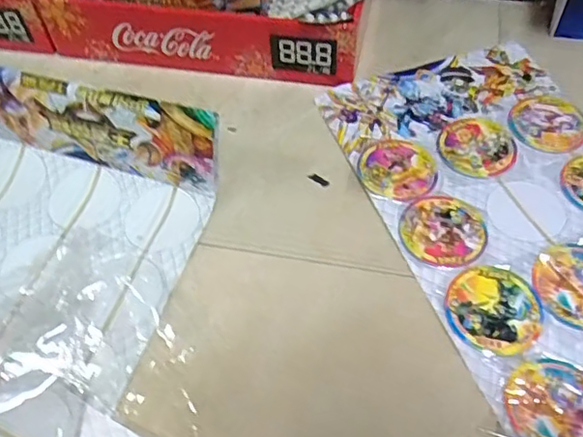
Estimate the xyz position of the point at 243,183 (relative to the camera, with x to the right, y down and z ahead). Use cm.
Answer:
(-6.0, -4.4, 72.4)

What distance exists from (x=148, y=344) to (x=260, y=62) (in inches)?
16.65

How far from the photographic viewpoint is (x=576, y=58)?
0.886 metres

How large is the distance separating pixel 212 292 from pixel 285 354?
10.7 centimetres

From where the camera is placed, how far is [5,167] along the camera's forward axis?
74.6cm

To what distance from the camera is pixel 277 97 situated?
0.826m

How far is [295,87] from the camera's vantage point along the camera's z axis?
2.698 ft

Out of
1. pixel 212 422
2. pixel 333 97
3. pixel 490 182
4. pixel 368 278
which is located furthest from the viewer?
pixel 333 97

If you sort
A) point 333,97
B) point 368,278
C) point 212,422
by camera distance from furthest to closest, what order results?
1. point 333,97
2. point 368,278
3. point 212,422

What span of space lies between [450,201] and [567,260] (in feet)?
0.465

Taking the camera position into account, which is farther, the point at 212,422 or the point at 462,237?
the point at 462,237

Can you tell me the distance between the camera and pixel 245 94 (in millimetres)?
825

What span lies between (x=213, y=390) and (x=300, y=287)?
0.145 m

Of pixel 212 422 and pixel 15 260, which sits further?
pixel 15 260

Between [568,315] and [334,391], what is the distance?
10.13 inches

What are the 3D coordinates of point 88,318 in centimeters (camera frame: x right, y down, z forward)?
(-19.7, 9.7, 56.4)

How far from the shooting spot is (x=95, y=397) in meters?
0.561

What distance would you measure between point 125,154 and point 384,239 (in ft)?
1.062

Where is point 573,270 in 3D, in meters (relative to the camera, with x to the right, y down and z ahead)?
(0.304, 0.056, 0.623)

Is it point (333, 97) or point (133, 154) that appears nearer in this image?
point (133, 154)

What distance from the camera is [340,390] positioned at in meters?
0.571

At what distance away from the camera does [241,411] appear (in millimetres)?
555

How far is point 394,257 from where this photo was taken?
2.122 ft
